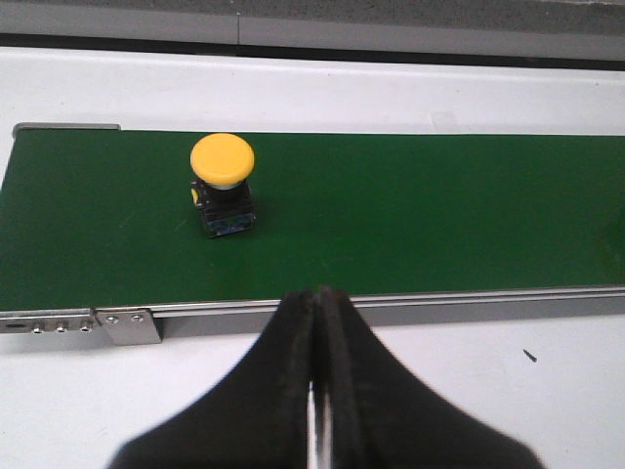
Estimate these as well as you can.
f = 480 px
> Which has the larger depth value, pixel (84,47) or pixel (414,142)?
pixel (84,47)
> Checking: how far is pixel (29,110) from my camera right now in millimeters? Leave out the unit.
461
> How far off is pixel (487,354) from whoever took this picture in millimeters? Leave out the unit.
399
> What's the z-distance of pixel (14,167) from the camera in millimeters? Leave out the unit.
352
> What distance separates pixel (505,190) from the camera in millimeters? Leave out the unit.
401
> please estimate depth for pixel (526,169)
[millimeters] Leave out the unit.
415
